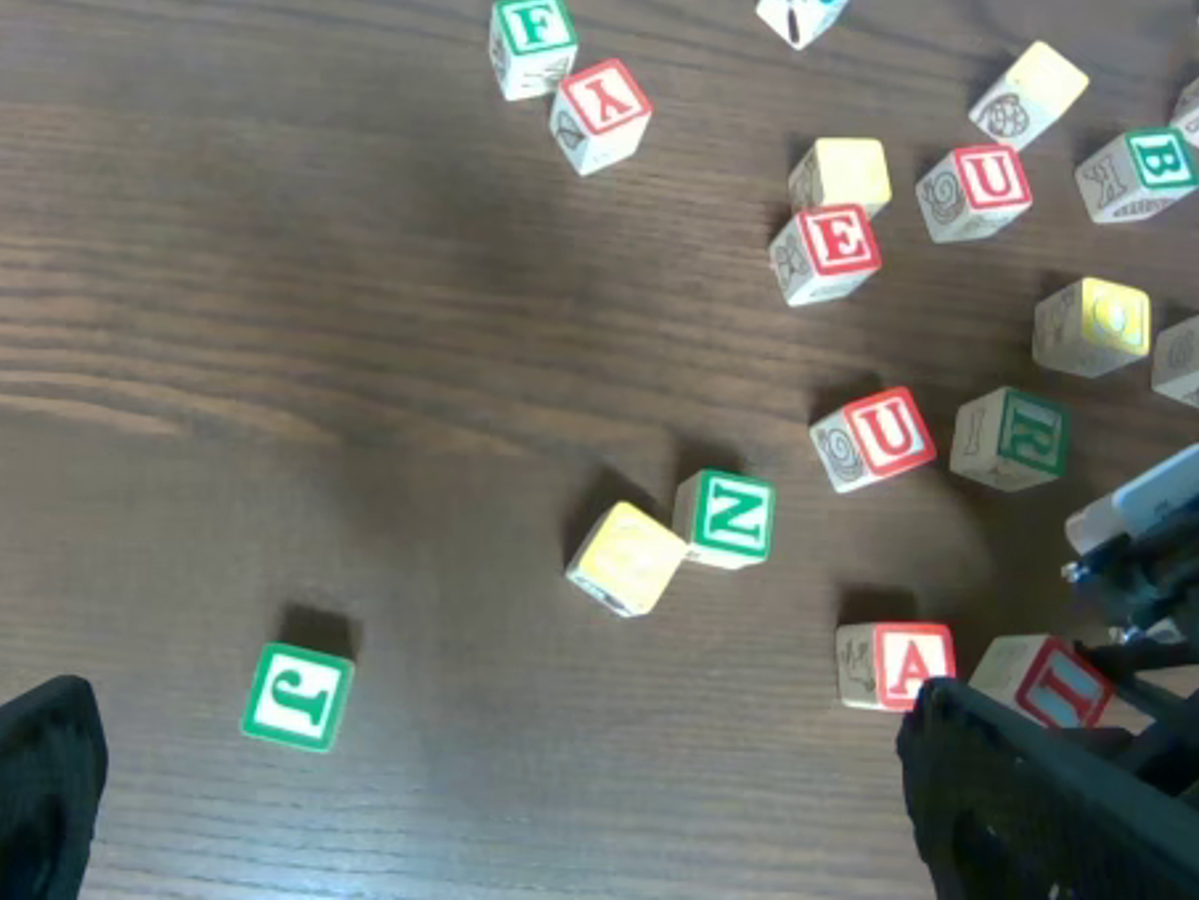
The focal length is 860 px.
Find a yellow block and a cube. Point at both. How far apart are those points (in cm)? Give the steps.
Yellow block: pixel (1115, 305), depth ~ 35.5 cm
Cube: pixel (975, 189), depth ~ 36.5 cm
Offset across the image ~ 7.4 cm
Depth offset = 36.5 - 35.5 = 1.0 cm
Total distance = sqrt(offset across the image**2 + depth offset**2) = sqrt(7.4**2 + 1.0**2) = 7.5 cm
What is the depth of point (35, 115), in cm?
36.6
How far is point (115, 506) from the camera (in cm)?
32.5
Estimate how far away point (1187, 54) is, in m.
0.436
